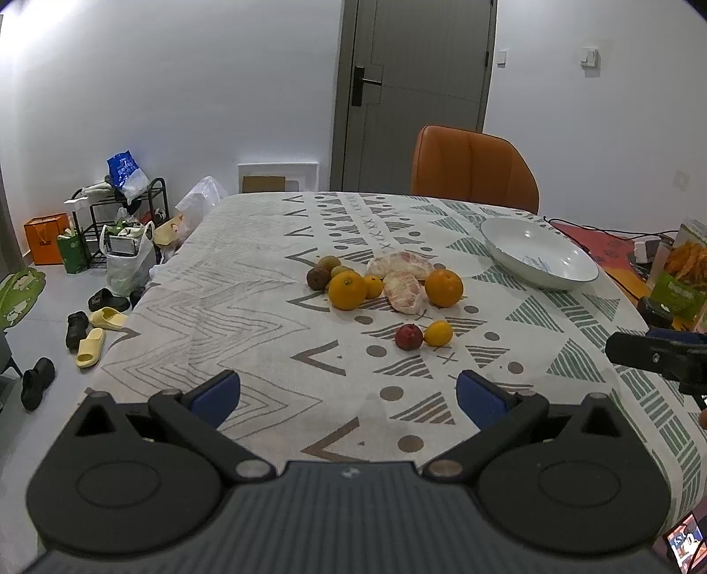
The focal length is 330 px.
Point [553, 184]: less than 3 m from camera?
Answer:
yes
Point [122, 221]: less than 0.76 m from camera?
Answer:
no
Point [416, 74]: less than 1 m from camera?
Answer:
no
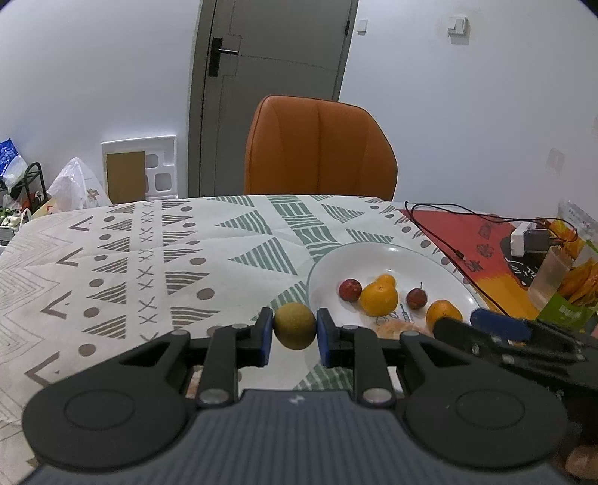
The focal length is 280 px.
Point [405, 303]: less than 0.67 m from camera?
Answer:
yes
Point [179, 381]: less than 0.12 m from camera?
Answer:
yes
Point [348, 235]: less than 0.2 m from camera?
Answer:
no
